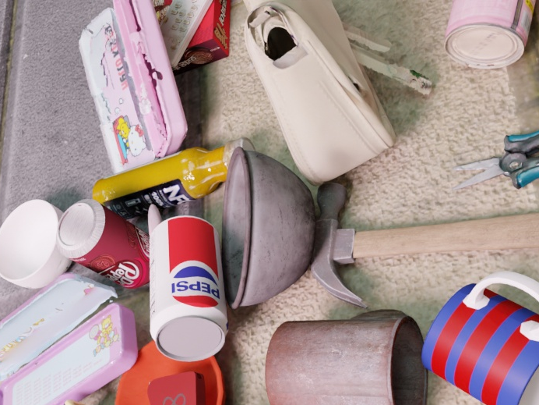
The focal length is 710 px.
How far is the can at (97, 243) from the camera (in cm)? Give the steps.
Edges: (59, 220), (149, 273)
Physical size ≈ 10.8 cm
Size in pixels = sqrt((149 - 59)^2 + (273 - 220)^2) = 104 px
Depth = focal length * physical size / size in pixels = 710 * 10.8 / 104 = 73.7 cm
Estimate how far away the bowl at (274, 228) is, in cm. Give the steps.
Edges: (253, 150), (247, 306)
Physical size ≈ 14.1 cm
Size in pixels = sqrt((253 - 247)^2 + (306 - 150)^2) = 156 px
Depth = focal length * physical size / size in pixels = 710 * 14.1 / 156 = 64.2 cm
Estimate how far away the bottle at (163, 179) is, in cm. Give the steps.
Edges: (98, 202), (253, 148)
Physical size ≈ 17.7 cm
Size in pixels = sqrt((253 - 98)^2 + (202 - 148)^2) = 164 px
Depth = focal length * physical size / size in pixels = 710 * 17.7 / 164 = 76.6 cm
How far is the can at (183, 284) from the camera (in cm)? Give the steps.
Edges: (187, 216), (188, 362)
Physical size ≈ 13.7 cm
Size in pixels = sqrt((188 - 187)^2 + (362 - 216)^2) = 146 px
Depth = focal length * physical size / size in pixels = 710 * 13.7 / 146 = 66.6 cm
